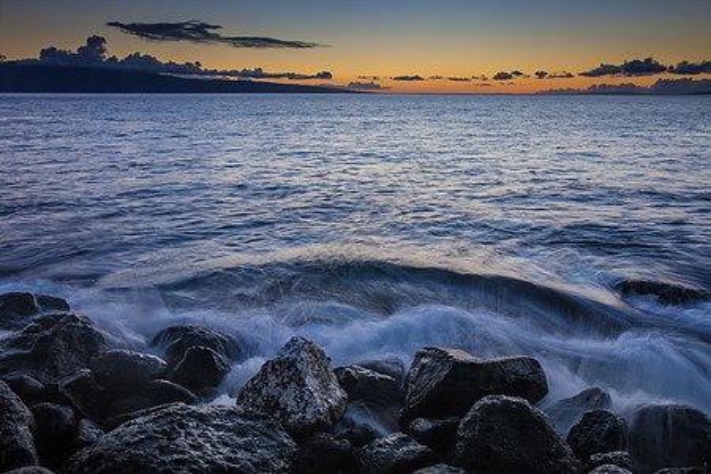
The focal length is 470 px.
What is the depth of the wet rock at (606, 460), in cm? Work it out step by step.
Opposite edges: (586, 464), (632, 464)
True span ≈ 38.4 cm
Span in the image = 632 - 586 = 46 px
Depth = focal length * true span / span in the image = 470 * 38.4 / 46 = 392.3 cm
